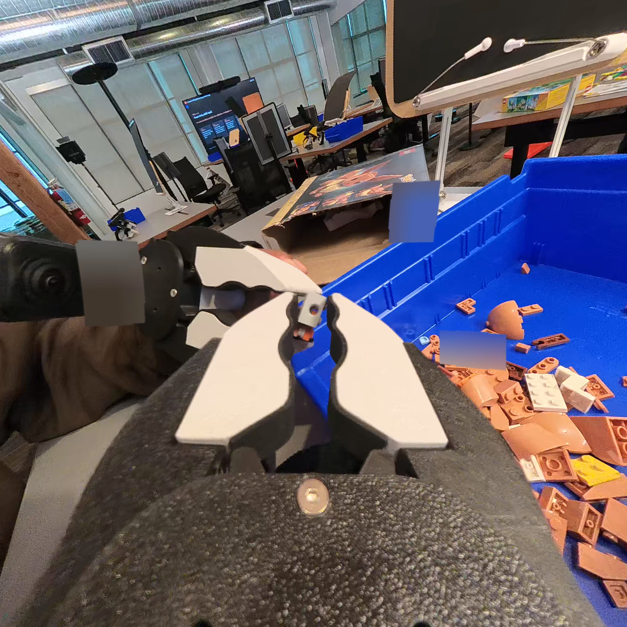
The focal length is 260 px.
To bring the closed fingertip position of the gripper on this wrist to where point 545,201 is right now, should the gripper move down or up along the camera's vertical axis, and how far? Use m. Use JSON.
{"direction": "up", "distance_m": 0.098}

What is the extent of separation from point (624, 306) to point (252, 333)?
29.9cm

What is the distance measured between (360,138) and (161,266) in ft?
8.812

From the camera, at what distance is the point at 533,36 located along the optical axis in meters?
0.278

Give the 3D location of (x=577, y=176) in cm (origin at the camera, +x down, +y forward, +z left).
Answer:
(-11.7, 22.4, -22.5)

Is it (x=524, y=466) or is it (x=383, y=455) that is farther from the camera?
(x=524, y=466)

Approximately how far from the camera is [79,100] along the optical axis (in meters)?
4.944

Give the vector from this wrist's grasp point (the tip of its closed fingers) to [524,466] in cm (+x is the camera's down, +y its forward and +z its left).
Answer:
(9.9, 1.0, -12.5)

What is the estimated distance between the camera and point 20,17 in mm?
3150

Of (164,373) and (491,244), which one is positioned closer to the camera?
(491,244)

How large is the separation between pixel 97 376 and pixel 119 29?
19.362ft

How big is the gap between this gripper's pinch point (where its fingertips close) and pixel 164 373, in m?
0.253

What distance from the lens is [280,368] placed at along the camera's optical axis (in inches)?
3.26

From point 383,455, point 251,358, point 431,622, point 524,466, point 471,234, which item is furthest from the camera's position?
point 471,234

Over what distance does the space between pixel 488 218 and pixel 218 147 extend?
9.379ft

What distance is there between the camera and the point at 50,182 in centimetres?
220.4

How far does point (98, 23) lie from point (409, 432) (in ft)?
19.607

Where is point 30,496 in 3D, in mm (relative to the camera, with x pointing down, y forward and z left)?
(188, 270, 291)

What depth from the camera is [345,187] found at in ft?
1.511

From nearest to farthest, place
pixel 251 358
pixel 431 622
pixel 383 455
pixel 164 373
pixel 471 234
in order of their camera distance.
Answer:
pixel 431 622
pixel 383 455
pixel 251 358
pixel 471 234
pixel 164 373

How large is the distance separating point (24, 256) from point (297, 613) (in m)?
0.184

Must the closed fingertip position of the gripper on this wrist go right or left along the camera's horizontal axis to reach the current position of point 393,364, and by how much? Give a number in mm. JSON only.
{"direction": "right", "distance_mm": 26}

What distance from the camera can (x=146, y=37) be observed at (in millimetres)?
4474

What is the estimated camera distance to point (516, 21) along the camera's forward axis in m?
0.284

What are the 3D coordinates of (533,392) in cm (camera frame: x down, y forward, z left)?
(5.3, 17.6, -14.7)

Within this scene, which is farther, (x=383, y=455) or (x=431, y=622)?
(x=383, y=455)

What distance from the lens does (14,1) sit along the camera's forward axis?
2.758m
